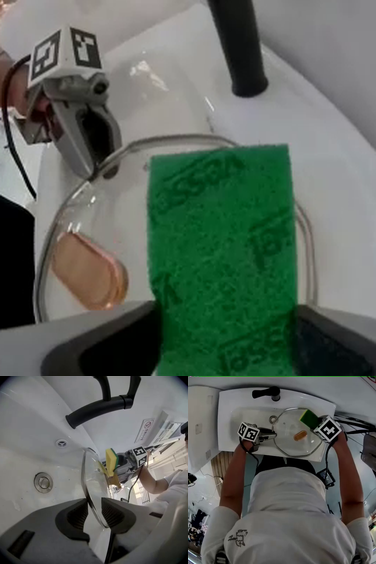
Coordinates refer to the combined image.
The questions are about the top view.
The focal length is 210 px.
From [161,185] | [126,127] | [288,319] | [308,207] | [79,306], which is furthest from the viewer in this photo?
[126,127]

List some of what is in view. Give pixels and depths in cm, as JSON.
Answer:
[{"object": "sponge", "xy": [225, 273], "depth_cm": 8.4}, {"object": "lid", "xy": [93, 217], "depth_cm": 25.7}]

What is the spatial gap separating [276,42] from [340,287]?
0.993 feet

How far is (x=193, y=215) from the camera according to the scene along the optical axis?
92mm

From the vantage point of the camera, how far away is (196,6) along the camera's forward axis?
412 millimetres

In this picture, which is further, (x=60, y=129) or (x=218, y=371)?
(x=60, y=129)

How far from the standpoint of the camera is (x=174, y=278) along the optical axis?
88 mm

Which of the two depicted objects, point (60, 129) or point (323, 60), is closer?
point (323, 60)

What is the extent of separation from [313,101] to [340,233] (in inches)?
5.60

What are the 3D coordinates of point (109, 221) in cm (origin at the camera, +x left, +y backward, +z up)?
(9.2, -24.5, -3.8)

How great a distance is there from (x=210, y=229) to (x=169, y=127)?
211 millimetres

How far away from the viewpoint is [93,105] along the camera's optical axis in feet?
0.870

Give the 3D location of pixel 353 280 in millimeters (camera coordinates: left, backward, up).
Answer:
(-122, -120, -70)

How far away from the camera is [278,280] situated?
77mm

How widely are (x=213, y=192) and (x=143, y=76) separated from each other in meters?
0.350

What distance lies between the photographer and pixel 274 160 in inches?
3.49

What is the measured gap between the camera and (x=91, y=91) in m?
0.255

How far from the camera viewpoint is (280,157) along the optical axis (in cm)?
8.8
